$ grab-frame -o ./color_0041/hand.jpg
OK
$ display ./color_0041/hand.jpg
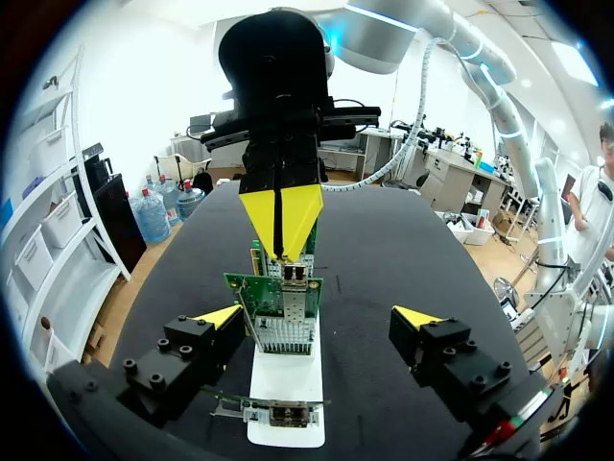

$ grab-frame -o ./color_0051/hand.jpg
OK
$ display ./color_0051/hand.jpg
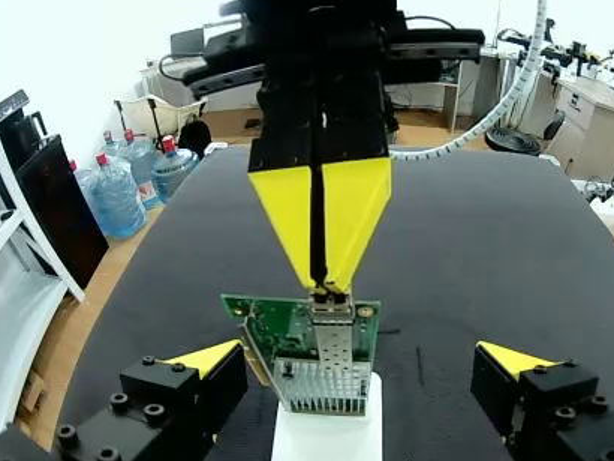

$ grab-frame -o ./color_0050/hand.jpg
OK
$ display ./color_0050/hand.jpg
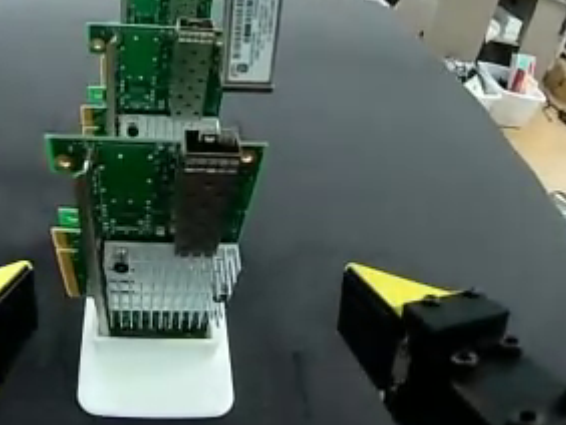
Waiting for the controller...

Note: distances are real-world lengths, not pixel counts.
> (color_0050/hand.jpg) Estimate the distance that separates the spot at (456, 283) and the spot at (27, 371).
0.3 meters
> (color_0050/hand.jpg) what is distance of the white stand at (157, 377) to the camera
0.2 meters
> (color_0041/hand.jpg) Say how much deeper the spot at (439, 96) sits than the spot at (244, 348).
1.8 meters
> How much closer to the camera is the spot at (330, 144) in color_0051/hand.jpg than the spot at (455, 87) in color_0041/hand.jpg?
1.8 meters
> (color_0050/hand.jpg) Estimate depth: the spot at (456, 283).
0.3 meters
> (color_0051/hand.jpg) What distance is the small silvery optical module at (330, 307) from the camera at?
0.1 meters
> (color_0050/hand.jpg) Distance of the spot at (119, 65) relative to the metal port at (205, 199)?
0.1 meters
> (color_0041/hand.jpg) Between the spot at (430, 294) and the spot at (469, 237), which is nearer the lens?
the spot at (430, 294)
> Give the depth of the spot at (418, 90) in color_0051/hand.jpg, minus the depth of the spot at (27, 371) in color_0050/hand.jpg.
2.3 meters
